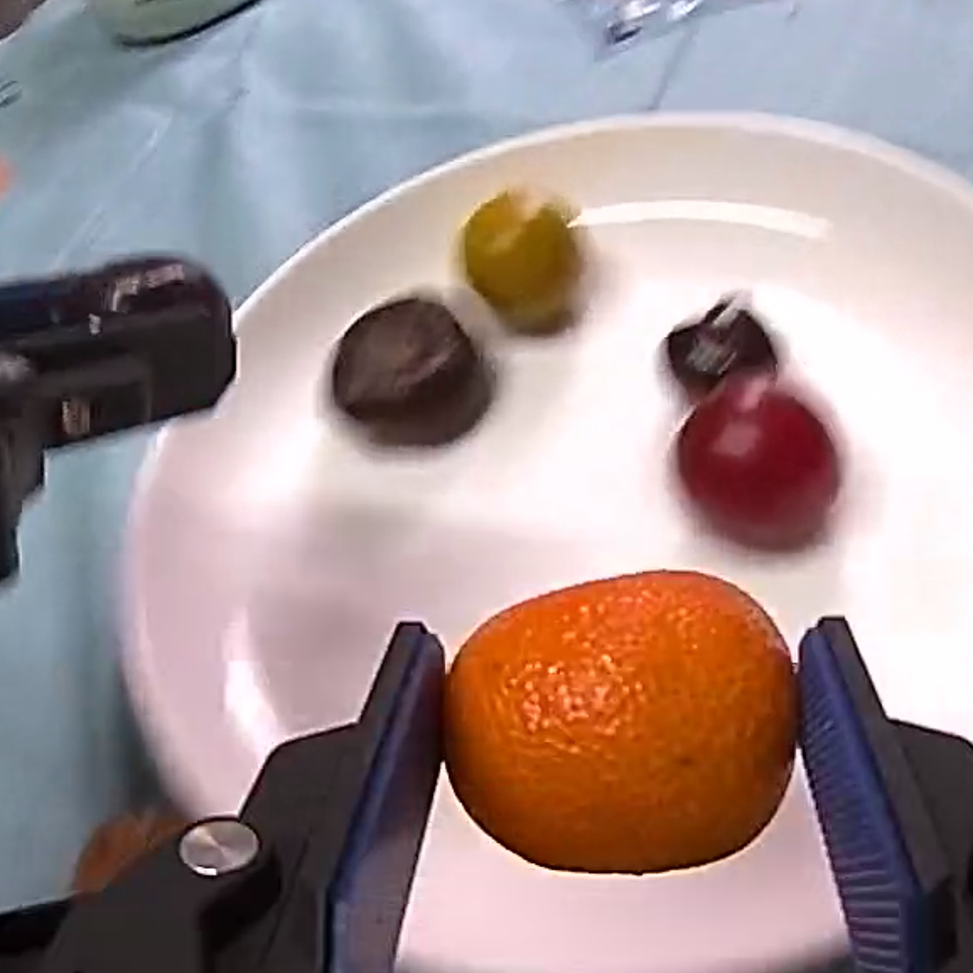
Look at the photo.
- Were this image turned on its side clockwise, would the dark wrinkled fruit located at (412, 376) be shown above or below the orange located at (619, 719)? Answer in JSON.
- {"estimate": "above"}
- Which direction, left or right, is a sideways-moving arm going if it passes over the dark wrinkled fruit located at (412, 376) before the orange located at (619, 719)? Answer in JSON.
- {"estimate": "right"}
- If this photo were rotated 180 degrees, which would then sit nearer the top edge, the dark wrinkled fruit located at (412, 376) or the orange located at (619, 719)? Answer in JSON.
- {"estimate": "the orange"}
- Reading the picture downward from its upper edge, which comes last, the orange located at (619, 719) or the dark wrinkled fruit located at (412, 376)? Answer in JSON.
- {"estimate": "the orange"}
